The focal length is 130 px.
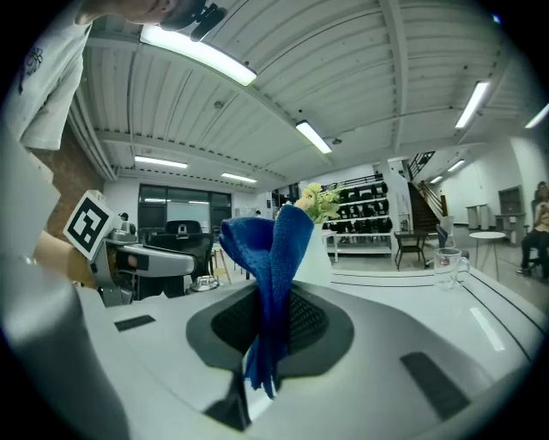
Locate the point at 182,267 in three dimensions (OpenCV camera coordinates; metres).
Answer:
(-0.126, 0.067, 0.145)

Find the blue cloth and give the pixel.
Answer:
(269, 249)

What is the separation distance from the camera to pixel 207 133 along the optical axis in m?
2.078

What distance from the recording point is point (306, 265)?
36.8 cm

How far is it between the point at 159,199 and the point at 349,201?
5.366 m

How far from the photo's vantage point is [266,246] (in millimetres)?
94

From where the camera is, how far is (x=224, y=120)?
1.840 m

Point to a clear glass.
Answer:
(446, 267)

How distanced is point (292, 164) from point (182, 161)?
305.7 centimetres

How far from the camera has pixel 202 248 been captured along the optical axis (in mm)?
997

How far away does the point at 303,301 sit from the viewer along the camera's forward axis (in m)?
0.072

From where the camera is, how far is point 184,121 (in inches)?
64.12

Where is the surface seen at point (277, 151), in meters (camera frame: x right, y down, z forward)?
(0.033, -1.645, 3.017)

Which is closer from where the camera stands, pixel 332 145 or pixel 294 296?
pixel 294 296

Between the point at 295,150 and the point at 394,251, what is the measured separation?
10.932ft

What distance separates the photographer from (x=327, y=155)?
123.99 inches

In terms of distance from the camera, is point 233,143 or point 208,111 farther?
point 233,143

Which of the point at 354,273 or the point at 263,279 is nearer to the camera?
the point at 263,279

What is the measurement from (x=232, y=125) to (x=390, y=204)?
12.297 feet
